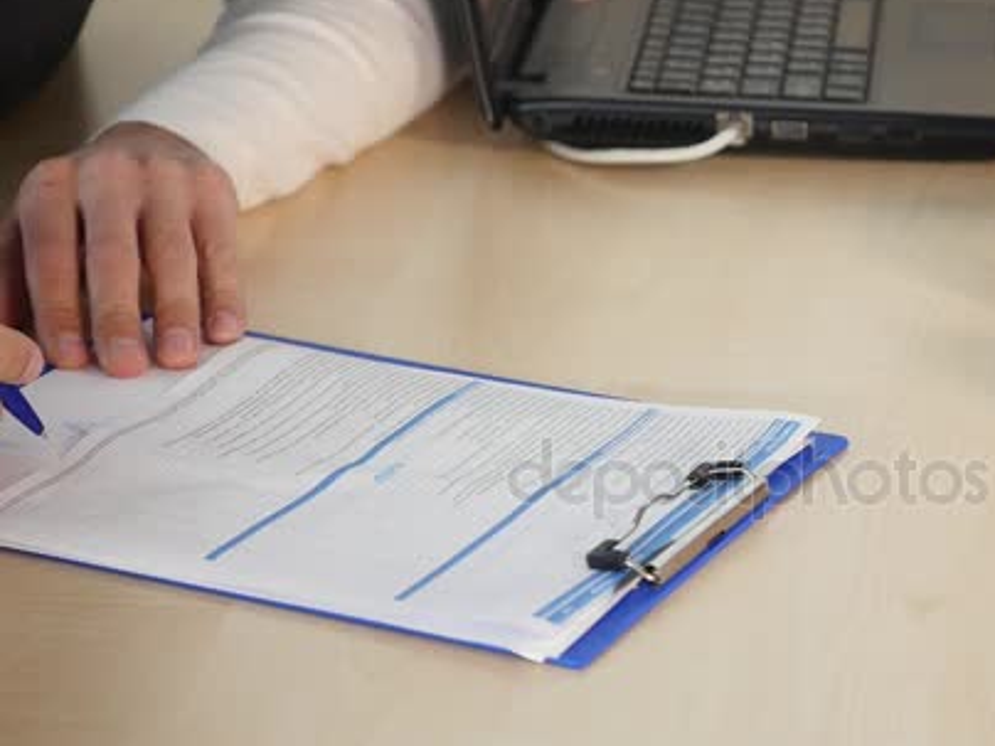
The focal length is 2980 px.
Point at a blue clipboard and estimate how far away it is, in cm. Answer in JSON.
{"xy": [624, 606], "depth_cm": 108.4}
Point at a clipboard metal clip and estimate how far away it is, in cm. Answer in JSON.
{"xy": [690, 535], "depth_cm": 110.3}
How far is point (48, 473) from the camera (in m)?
1.15
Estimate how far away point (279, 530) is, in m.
1.12
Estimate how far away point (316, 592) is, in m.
1.09
